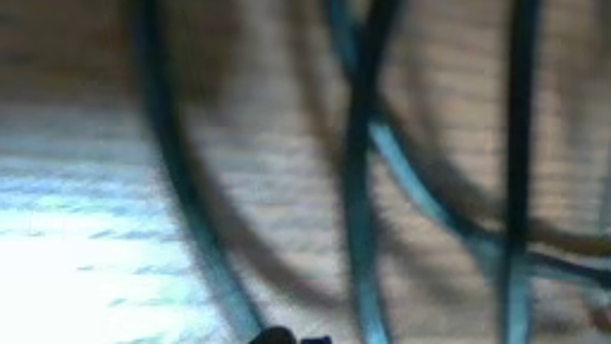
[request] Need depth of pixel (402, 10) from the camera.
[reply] 126 mm.
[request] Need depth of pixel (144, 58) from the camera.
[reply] 115 mm.
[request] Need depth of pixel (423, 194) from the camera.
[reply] 143 mm.
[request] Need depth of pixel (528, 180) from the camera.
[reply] 149 mm.
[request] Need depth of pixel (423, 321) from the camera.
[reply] 156 mm.
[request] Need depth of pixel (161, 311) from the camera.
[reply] 133 mm.
